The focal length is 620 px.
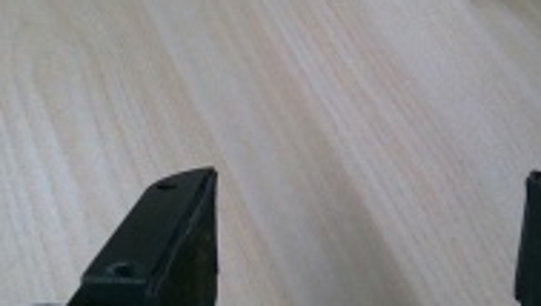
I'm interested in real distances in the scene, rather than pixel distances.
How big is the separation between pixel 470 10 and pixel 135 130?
0.103 meters

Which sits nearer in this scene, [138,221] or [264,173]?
[138,221]

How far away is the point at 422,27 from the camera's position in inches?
7.03

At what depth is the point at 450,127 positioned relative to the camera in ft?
0.547

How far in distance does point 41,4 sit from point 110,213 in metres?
0.076

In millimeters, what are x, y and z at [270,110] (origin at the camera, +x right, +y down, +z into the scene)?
(0, -12, 177)

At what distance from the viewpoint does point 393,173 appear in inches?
6.48

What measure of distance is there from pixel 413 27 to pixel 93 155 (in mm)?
99

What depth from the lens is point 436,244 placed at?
0.513 feet

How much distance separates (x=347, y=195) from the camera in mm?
165

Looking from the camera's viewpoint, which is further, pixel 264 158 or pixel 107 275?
pixel 264 158

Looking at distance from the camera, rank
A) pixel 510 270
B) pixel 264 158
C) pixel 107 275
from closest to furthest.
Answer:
pixel 107 275 → pixel 510 270 → pixel 264 158

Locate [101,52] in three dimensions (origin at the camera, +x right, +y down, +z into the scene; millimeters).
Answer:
(-51, -30, 194)

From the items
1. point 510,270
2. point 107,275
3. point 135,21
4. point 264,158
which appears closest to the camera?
point 107,275

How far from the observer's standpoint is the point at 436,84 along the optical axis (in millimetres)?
172

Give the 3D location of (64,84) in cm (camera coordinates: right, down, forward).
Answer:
(-6.2, -2.1, 19.2)

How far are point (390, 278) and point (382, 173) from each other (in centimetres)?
2.8

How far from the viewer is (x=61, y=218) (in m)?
0.176

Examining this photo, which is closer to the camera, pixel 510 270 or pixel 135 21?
pixel 510 270

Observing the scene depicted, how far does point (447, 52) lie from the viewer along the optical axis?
174mm

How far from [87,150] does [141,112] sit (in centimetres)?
1.9

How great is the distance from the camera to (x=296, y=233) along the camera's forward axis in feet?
0.536

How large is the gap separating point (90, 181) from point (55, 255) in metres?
0.022
